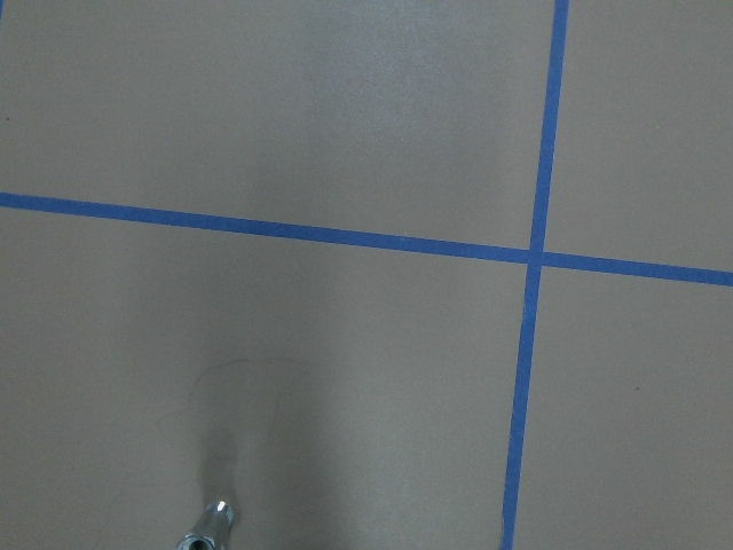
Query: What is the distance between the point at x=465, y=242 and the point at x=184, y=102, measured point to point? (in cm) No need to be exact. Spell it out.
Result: twenty-two centimetres
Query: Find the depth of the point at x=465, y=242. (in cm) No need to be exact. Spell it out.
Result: thirty-eight centimetres
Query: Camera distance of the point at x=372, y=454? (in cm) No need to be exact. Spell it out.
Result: thirty-seven centimetres
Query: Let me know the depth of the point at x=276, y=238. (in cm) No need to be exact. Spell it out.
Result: thirty-seven centimetres
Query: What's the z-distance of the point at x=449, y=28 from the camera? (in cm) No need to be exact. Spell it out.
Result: thirty-eight centimetres
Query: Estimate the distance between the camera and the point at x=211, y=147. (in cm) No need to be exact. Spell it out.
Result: thirty-eight centimetres
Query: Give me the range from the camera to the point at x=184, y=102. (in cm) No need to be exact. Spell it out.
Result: thirty-eight centimetres
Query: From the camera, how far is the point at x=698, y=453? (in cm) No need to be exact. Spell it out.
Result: thirty-eight centimetres
